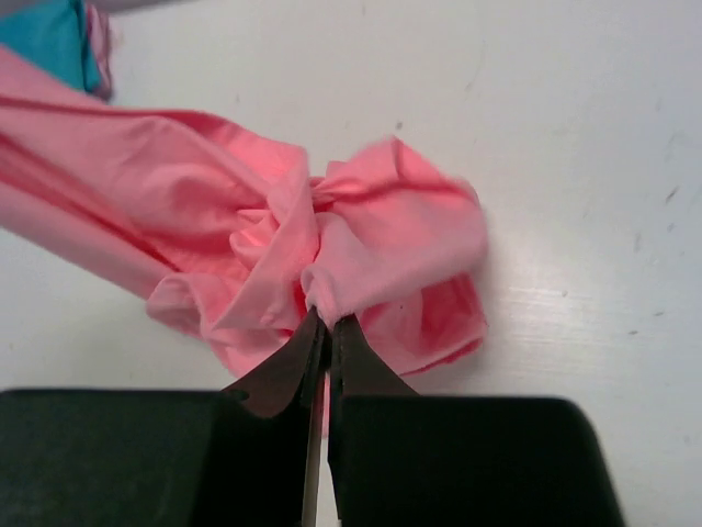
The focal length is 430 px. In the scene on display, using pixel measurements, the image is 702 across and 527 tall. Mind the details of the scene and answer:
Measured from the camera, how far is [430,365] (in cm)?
30.6

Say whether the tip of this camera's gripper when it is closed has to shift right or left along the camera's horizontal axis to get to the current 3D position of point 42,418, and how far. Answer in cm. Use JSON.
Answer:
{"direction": "left", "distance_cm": 1.7}

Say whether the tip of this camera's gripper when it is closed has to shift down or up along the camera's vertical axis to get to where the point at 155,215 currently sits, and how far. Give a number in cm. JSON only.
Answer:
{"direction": "up", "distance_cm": 4.8}

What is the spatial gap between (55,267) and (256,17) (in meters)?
0.398

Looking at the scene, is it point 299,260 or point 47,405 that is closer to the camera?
point 47,405

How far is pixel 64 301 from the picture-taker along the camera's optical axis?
510mm

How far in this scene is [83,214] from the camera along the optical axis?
0.812ft

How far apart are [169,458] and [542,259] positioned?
0.351 metres

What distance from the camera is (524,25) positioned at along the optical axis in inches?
15.68

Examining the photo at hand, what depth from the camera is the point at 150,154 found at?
239 millimetres

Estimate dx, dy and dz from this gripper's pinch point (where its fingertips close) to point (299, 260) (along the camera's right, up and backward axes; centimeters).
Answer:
(-1.6, 2.1, -4.2)

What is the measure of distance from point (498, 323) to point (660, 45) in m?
0.268

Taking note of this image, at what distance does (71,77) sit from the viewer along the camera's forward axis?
1.770 ft

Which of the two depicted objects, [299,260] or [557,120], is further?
[557,120]

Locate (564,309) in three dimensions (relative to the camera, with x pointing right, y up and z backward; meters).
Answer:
(0.162, -0.030, -0.325)

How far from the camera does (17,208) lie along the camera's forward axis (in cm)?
22.8

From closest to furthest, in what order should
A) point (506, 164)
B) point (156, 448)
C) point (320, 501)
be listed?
point (156, 448) → point (320, 501) → point (506, 164)

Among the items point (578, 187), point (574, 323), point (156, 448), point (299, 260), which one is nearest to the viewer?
point (156, 448)

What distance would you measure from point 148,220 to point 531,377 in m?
0.284

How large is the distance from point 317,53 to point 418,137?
0.169m

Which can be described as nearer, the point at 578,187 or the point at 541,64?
the point at 578,187

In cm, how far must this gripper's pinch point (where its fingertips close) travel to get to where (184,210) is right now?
14.5

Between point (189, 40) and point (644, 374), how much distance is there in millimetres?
618

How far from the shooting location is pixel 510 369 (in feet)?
1.071

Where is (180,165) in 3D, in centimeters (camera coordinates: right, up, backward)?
(-9.8, 6.0, -24.4)

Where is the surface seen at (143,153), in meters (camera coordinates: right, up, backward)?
(-0.116, 0.065, -0.238)

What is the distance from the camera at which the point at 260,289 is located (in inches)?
7.59
